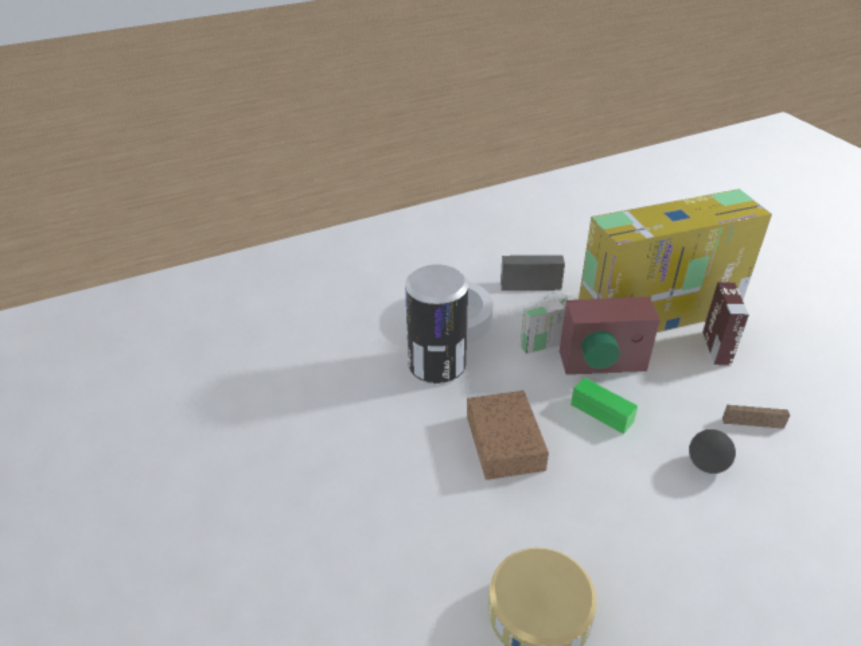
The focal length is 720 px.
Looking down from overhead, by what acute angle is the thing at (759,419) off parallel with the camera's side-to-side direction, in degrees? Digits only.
7
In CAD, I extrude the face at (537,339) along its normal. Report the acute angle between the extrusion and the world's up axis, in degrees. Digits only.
90
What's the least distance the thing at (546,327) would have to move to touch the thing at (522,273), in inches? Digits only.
3.6
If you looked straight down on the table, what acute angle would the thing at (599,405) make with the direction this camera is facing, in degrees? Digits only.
49
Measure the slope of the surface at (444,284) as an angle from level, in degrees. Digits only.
0
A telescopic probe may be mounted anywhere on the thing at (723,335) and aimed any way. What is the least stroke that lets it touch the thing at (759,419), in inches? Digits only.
3.3
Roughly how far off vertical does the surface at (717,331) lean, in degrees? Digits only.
1
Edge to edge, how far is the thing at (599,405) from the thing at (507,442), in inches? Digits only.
2.1
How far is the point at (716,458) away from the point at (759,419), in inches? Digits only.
3.9
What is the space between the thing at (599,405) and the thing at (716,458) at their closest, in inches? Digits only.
2.4
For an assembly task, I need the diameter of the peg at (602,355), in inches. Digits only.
1.5
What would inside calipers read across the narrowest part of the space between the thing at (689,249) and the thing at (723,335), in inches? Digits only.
0.6
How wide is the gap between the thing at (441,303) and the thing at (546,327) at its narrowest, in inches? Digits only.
2.8
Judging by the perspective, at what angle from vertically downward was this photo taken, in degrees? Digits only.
50
